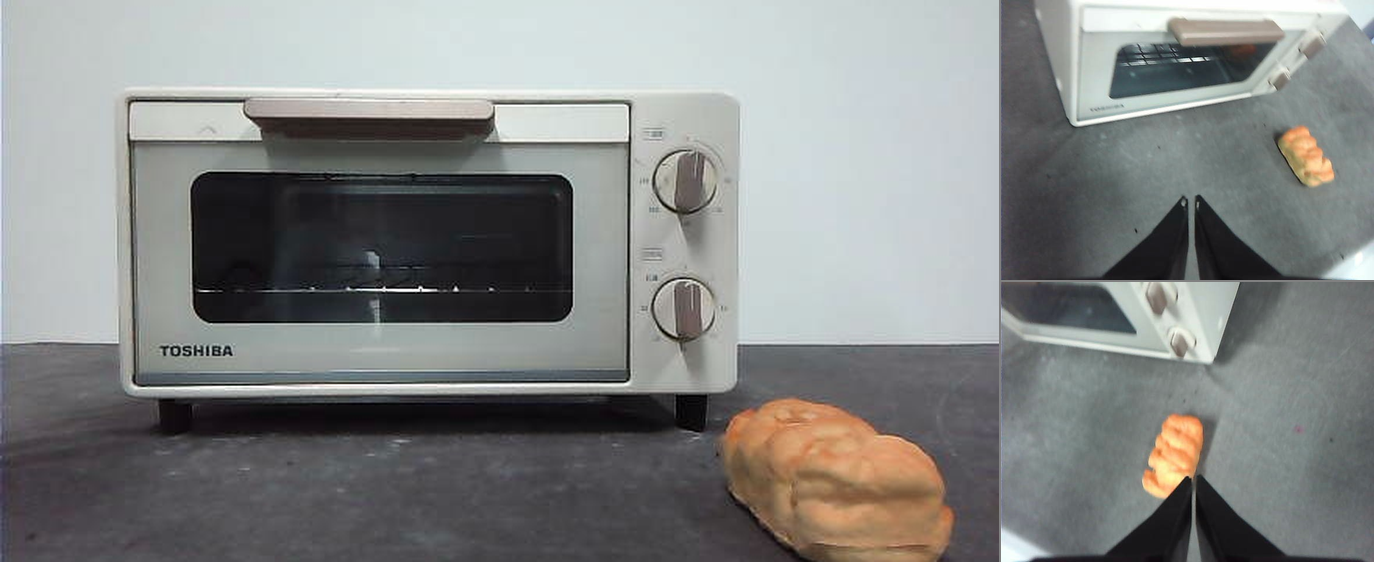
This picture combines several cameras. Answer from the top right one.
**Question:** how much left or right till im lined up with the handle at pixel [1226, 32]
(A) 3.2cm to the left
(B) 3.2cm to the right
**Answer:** B

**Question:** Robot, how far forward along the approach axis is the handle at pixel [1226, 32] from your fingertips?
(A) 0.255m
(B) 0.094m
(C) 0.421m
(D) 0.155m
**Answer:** D

